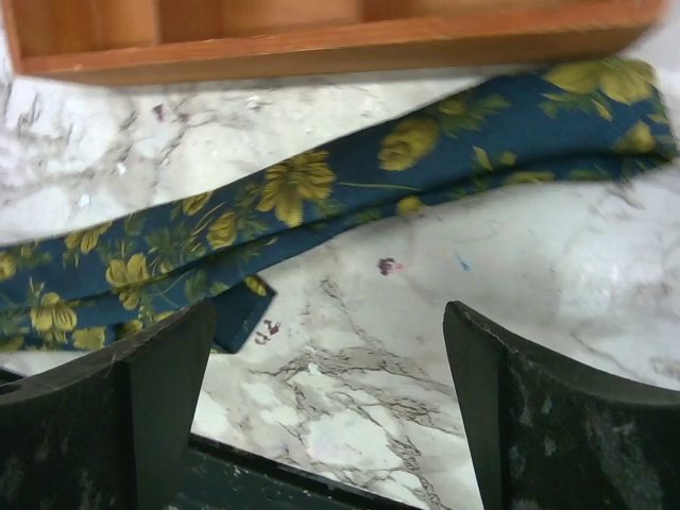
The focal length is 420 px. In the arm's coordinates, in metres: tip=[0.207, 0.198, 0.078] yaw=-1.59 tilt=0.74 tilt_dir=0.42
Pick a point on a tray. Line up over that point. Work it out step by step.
Tray: at (86, 41)
Spot straight below the gripper: (380, 271)
Error right in the image ≈ -0.156 m
Error up in the image ≈ 0.120 m
Image right, in the arm's axes = (cos(yaw), sin(yaw)) = (cos(-1.59), sin(-1.59)) = (-0.019, -1.000)
Image up, in the arm's axes = (-sin(yaw), cos(yaw)) = (1.000, -0.019)
Move = error right * image right + error up * image up = -0.156 * (-0.019, -1.000) + 0.120 * (1.000, -0.019) = (0.123, 0.154) m
Target = tip + move = (0.207, 0.198) + (0.123, 0.154) = (0.330, 0.352) m
Distance to move = sqrt(0.123^2 + 0.154^2) = 0.197 m
Lined up before moving (within 0.02 m)? 0.197 >= 0.02, so no
